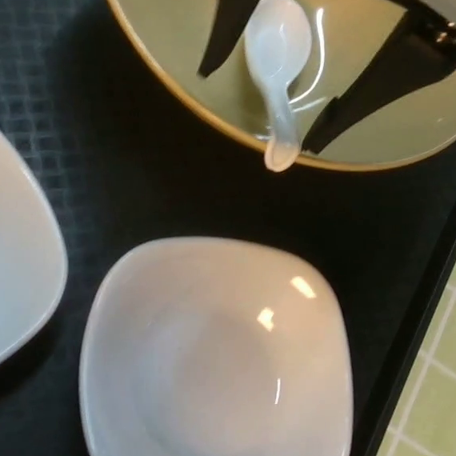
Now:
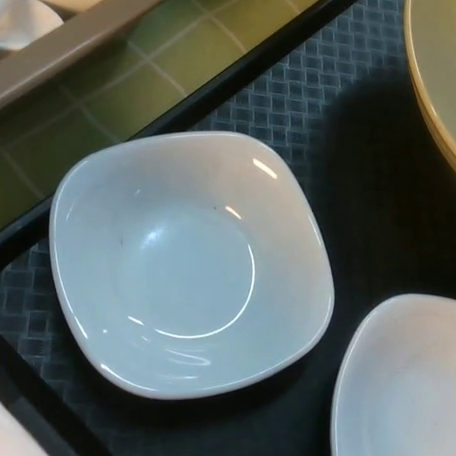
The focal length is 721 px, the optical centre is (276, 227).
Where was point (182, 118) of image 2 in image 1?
out of view
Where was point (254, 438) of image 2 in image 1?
[4, 429]
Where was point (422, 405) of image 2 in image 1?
[189, 351]
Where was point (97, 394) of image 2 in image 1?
out of view
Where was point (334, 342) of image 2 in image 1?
[84, 305]
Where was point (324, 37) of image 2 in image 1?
out of view
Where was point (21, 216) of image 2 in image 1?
out of view
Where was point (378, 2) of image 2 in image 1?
out of view
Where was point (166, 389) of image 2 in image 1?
out of view
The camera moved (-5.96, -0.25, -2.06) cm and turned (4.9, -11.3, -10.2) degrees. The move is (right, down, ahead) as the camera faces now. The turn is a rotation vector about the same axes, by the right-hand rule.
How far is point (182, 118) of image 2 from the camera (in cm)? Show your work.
Match in image 1: out of view, so can't triangulate
Depth ≈ 39.1 cm
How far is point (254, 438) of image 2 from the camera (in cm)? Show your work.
Match in image 1: (4, 429)
Lens distortion: small
Corrected for the turn = (4, 429) rotated by (-4.9, 11.3, 10.2) degrees = (117, 445)
Parallax in x = 117 − 254 = -137 px
Pixels from centre = 117 − 276 = -159 px
Depth = (focal length × move right − pixels from centre × move ahead) ÷ parallax = (721 × (-5.96) − (-159) × (-2.06)) ÷ (-137) = (-4297.16 − 327.54) ÷ (-137) = -4624.7 ÷ (-137) = 33.8 cm
